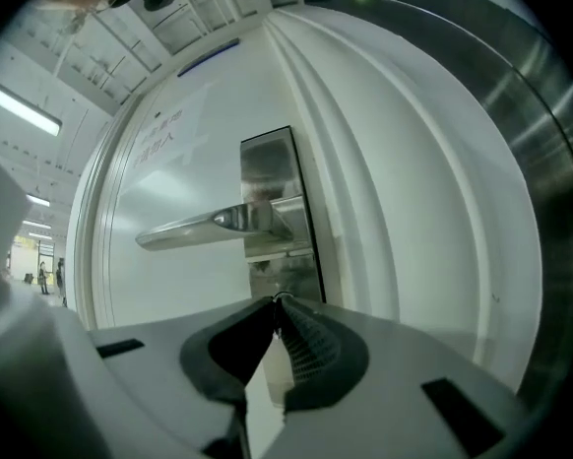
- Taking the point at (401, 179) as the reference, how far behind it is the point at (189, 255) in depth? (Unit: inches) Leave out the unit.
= 3.2
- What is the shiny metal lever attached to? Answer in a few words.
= A metal plate on the door
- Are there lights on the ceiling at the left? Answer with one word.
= Yes
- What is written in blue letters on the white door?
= The writing on the door is red, not blue.
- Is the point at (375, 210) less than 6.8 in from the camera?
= yes
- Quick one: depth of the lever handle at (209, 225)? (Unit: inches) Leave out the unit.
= 3.5
